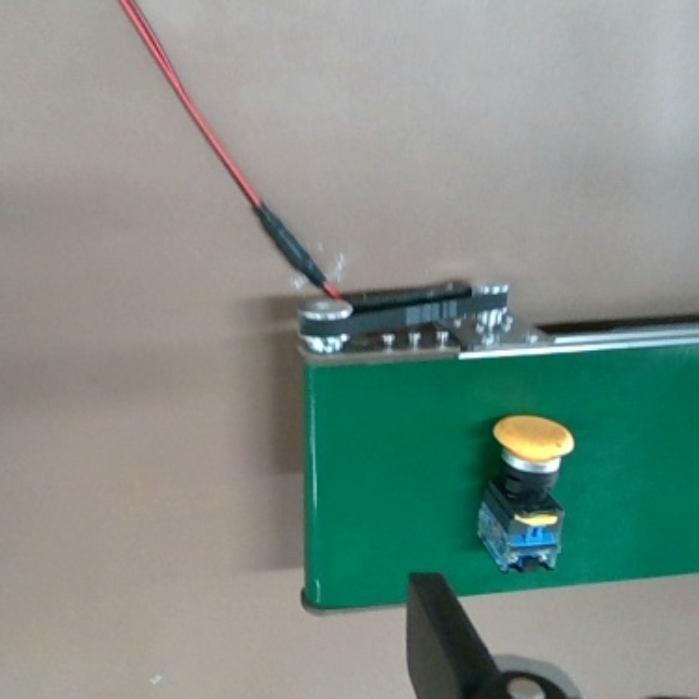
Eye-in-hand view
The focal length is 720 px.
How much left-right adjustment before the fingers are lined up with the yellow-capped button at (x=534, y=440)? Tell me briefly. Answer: From here, 160 millimetres right.
